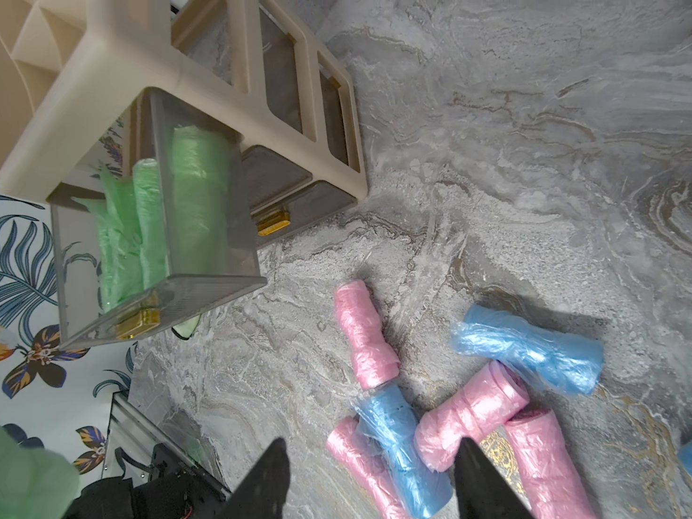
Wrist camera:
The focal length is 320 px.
Hey, can you tell whether the pink roll near (493, 397) is left or right of the gripper in this picture?
=> right
so is the blue roll near (556, 360) within 0.5 metres of the fingertips in a straight line or what? Write 1 for yes and 0 for no.
=> 1
